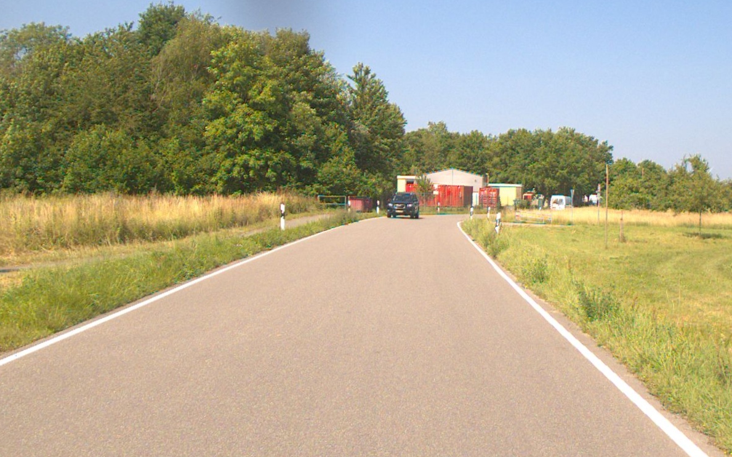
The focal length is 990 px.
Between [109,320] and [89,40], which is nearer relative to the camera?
[109,320]

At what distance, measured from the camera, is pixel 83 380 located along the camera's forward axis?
837 centimetres

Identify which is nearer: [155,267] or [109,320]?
[109,320]

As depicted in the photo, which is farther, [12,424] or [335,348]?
[335,348]

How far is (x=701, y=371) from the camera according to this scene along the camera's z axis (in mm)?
8120

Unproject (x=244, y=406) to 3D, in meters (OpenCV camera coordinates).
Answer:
(-0.87, 1.22, 7.32)

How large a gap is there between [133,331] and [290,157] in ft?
214

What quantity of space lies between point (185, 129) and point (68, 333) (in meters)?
69.3

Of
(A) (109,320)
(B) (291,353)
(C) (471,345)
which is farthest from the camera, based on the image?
(A) (109,320)

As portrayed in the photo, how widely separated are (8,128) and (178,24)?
14.9m

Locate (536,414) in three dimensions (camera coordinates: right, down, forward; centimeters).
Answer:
(120, 125, 698)

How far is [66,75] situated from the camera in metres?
78.4

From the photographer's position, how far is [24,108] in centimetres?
7609

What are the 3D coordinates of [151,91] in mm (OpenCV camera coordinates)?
(-16819, -10332, 79957)

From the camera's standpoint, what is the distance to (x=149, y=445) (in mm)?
6184

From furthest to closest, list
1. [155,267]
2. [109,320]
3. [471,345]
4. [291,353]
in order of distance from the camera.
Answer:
[155,267], [109,320], [471,345], [291,353]

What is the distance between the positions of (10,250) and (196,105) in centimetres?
5325

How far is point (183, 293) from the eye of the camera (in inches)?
615

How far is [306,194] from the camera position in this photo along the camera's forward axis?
253ft

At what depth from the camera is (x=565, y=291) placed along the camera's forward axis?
569 inches

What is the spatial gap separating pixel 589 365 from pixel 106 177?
64545 mm

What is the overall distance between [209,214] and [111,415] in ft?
117

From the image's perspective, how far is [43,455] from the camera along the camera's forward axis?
6.08 metres
